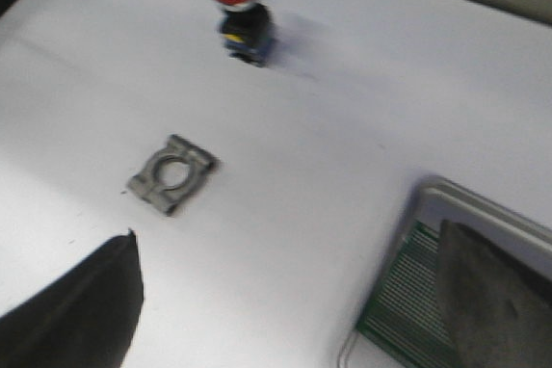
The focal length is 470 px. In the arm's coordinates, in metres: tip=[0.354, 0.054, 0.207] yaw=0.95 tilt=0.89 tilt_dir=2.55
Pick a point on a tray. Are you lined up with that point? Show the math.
Tray: at (436, 197)
Spot straight below the gripper: (304, 353)
Gap right in the picture ≈ 0.092 m
Gap up in the picture ≈ 0.093 m
Picture right, in the arm's axes = (cos(yaw), sin(yaw)) = (cos(0.95), sin(0.95)) = (0.582, 0.813)
Picture up, in the arm's axes = (-sin(yaw), cos(yaw)) = (-0.813, 0.582)
Move = gap right × picture right + gap up × picture up = 0.092 × (0.582, 0.813) + 0.093 × (-0.813, 0.582) = (-0.022, 0.129) m
Goal = tip + move = (0.354, 0.054) + (-0.022, 0.129) = (0.332, 0.183) m
Distance to move = √((-0.022)² + 0.129²) = 0.131 m
Lined up (within 0.02 m)? 0.131 ≥ 0.02, so no
